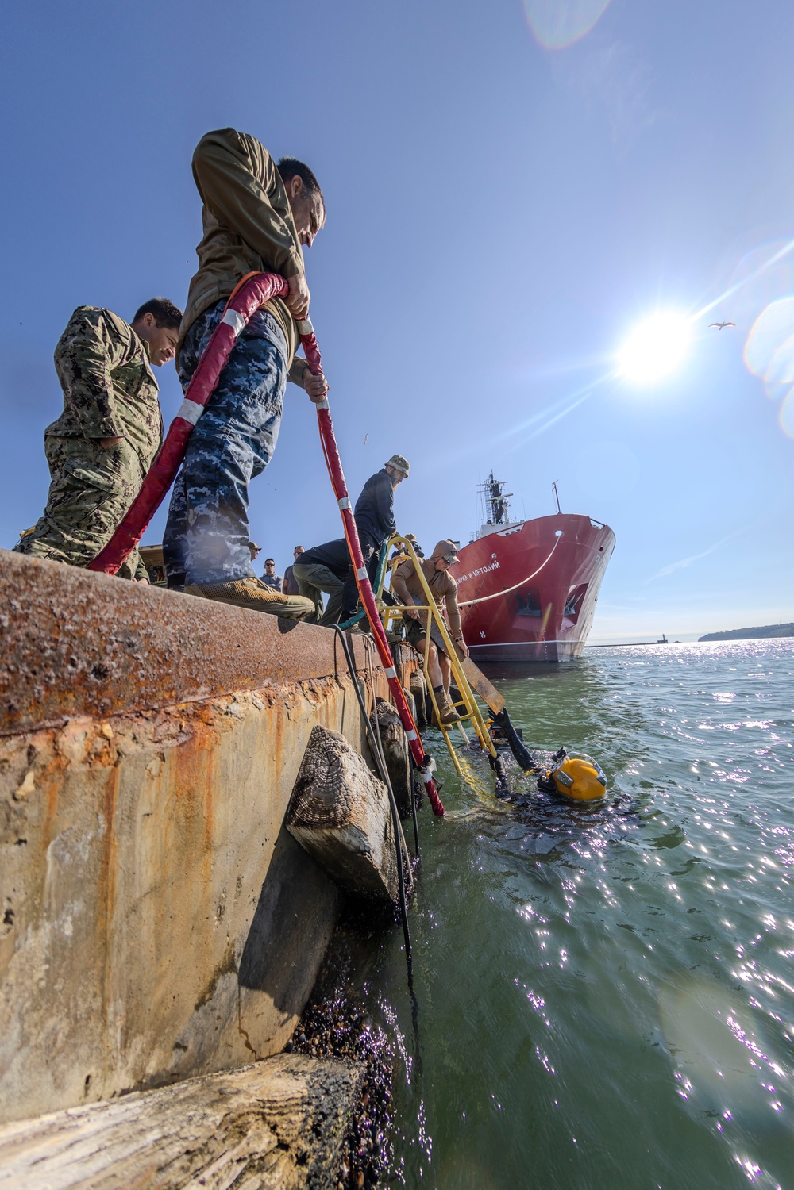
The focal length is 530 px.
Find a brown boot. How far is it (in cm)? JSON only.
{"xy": [254, 597], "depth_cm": 134.4}
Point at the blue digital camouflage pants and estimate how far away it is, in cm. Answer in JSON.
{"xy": [225, 451], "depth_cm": 139.0}
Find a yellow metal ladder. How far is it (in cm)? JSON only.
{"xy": [455, 663], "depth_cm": 301.9}
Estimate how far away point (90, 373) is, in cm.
188.1
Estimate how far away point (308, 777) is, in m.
1.379
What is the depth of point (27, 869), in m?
0.678
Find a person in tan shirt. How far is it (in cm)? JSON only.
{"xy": [252, 371], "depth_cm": 150.3}
